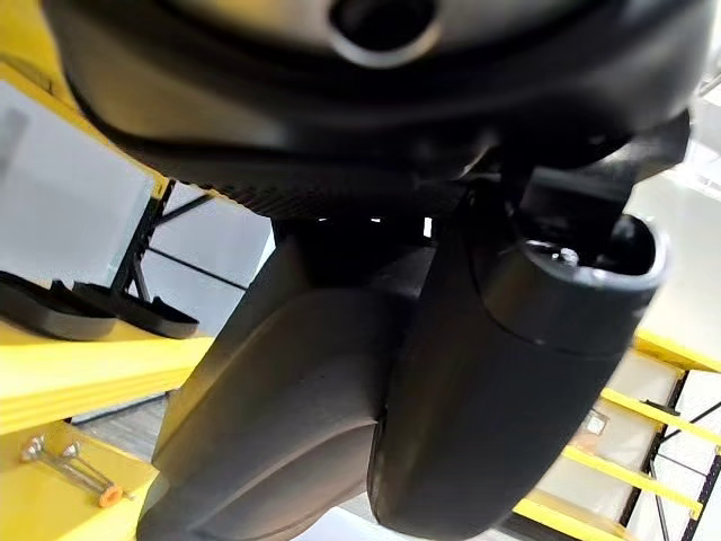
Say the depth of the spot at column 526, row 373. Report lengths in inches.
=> roughly 2.5 inches
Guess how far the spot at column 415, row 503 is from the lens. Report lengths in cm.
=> roughly 8.4 centimetres
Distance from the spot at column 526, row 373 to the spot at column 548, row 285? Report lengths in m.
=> roughly 0.018 metres
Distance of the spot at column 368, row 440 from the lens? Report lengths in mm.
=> roughly 113 millimetres
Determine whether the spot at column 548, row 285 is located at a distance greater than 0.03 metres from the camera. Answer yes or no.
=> yes
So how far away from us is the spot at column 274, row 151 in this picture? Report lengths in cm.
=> roughly 5.5 centimetres
